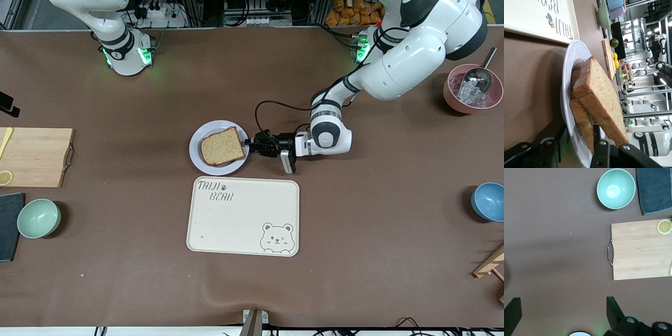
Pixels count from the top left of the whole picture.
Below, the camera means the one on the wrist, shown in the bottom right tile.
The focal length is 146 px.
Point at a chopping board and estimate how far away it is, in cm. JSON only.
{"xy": [648, 250], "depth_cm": 58.1}
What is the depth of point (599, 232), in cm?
58.3
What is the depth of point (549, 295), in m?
0.648
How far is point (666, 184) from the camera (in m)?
0.537
